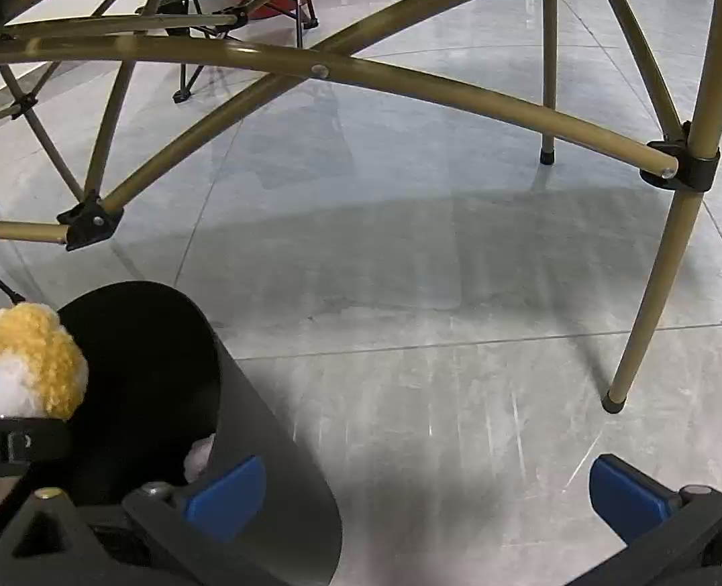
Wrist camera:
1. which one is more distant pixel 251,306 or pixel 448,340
Pixel 251,306, it's more distant.
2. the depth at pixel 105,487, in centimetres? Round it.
Close to 40 cm.
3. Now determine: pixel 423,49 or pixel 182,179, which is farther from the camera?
It's pixel 423,49.
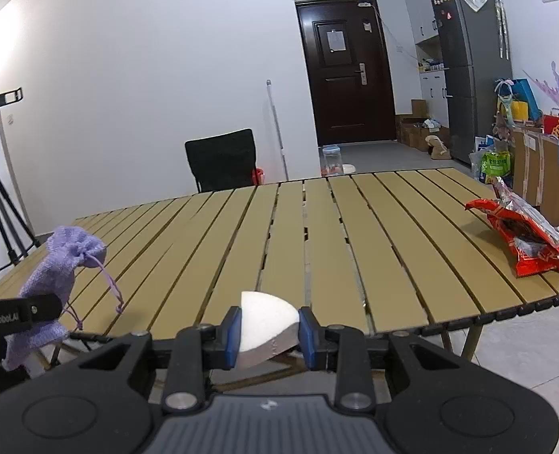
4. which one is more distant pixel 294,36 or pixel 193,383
Pixel 294,36, it's more distant.
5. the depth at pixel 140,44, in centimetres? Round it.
Close to 166 cm.
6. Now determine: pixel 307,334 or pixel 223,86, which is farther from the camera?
It's pixel 223,86.
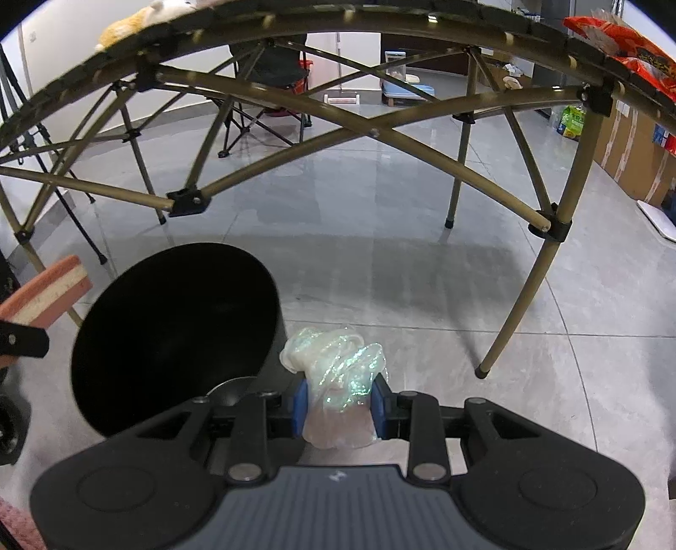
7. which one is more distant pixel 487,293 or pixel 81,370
Pixel 487,293, it's more distant.
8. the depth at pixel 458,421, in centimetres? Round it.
Close to 9 cm.
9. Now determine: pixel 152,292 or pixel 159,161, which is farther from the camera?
It's pixel 159,161.
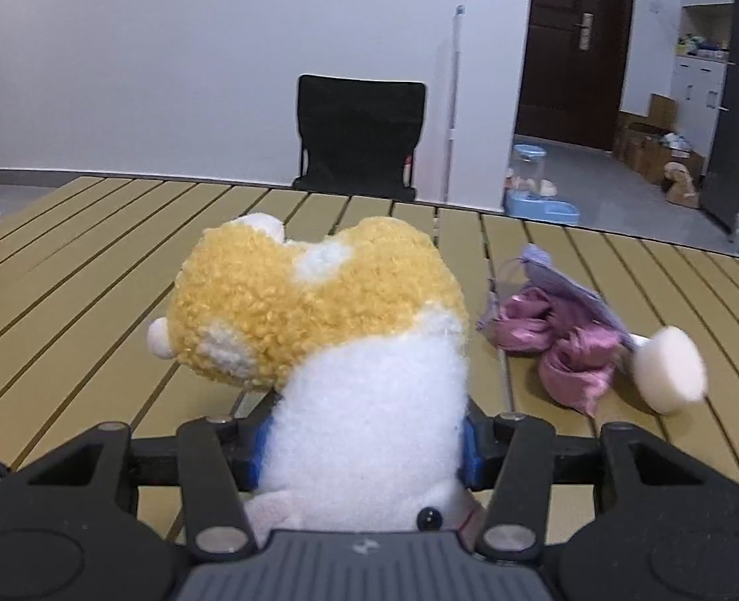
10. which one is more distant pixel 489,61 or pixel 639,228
Pixel 639,228, it's more distant.
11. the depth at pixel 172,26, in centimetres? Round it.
Close to 167 cm.
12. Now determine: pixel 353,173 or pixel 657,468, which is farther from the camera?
It's pixel 353,173.
